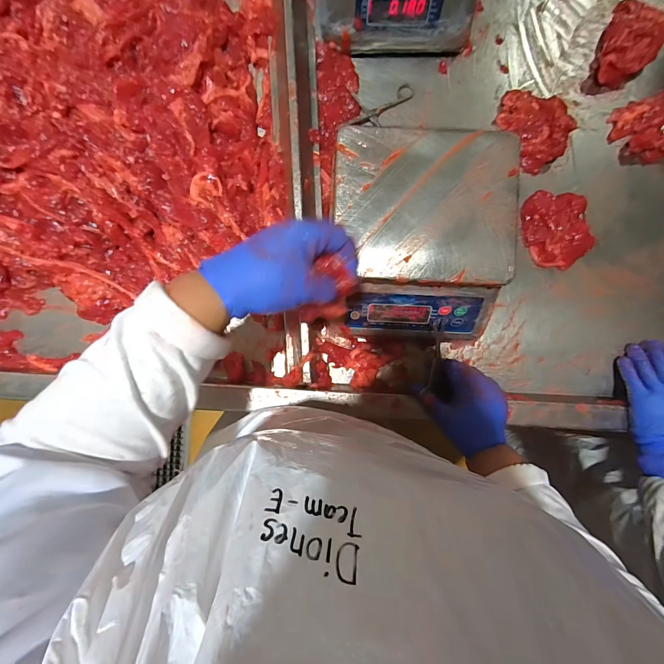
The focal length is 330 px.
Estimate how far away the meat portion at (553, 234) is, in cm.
50.7
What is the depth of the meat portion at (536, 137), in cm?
51.1
